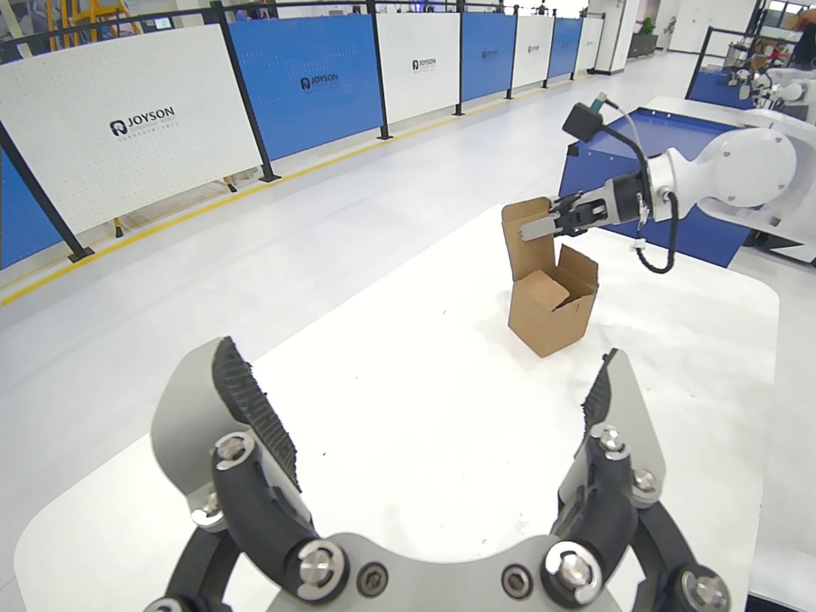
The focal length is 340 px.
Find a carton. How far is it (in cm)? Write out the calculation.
Pixel: (551, 304)
Edges: (546, 199), (556, 350)
Span in the image = sqrt((556 - 546)^2 + (350 - 199)^2) = 151 px
True span: about 20.7 cm
Distance = focal length * true span / span in the image = 340 * 20.7 / 151 = 46.6 cm
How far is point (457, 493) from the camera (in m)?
0.34
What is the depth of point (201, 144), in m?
2.30
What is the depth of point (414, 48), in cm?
328.0
